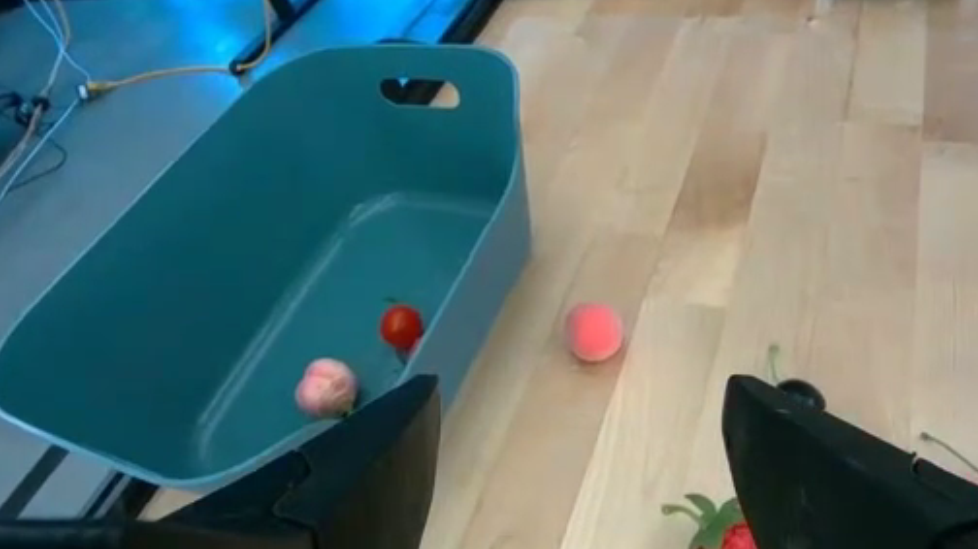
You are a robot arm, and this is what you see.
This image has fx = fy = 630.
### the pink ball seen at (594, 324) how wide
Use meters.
~0.031 meters

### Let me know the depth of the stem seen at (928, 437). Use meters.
~0.288 meters

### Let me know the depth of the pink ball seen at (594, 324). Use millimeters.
~344 millimeters

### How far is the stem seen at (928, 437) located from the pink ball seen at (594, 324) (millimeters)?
~166 millimeters

